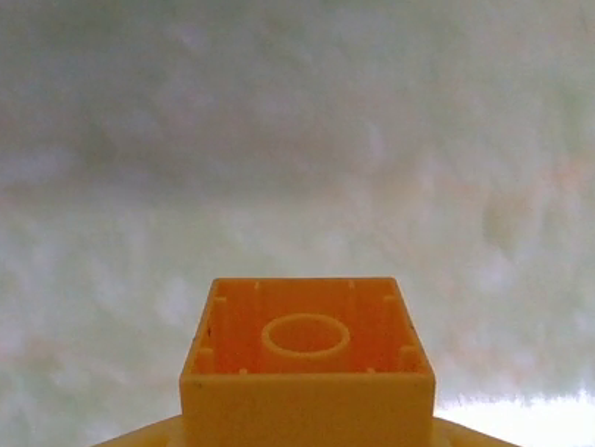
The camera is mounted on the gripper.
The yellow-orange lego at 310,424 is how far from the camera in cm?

7.1 cm.

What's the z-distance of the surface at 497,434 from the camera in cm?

19.8 cm.

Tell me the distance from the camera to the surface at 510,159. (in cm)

19.0 cm.

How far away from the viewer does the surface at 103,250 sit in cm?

18.5 cm.

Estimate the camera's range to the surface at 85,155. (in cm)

18.2 cm.

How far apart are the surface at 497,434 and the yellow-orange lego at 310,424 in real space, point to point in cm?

15.2 cm.

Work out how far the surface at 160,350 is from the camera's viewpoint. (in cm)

18.9 cm.

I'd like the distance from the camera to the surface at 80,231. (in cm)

18.4 cm.

